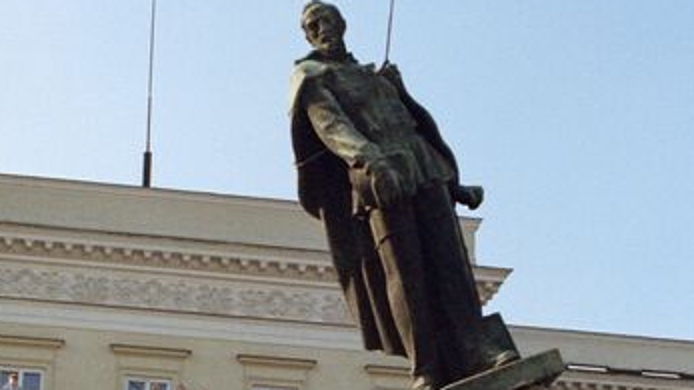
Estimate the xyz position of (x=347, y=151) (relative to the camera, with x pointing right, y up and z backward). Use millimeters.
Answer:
(0, 150, -7090)

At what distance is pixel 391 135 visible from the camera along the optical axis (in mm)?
7318

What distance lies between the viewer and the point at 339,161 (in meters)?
7.44

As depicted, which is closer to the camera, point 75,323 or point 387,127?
point 387,127

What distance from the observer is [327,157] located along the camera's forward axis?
7.43 m

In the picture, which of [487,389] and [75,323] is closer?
[487,389]

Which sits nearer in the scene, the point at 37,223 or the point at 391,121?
the point at 391,121

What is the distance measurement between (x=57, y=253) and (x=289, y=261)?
15.5 feet

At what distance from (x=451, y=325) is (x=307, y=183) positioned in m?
0.77

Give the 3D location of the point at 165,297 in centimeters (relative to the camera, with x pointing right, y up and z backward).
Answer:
(-368, -206, -4196)

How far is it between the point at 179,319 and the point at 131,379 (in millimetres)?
1545

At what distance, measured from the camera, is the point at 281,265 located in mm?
42387

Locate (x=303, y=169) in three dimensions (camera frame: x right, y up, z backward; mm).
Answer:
(-157, 93, -7425)

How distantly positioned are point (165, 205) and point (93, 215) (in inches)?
59.4

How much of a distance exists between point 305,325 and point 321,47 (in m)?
35.2

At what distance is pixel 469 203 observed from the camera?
24.5 ft

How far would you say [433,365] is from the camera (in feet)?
23.1

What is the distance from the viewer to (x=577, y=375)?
45.7 metres

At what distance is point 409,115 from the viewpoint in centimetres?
742

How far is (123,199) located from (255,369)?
14.6 ft

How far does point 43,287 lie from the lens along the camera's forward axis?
41.5 m
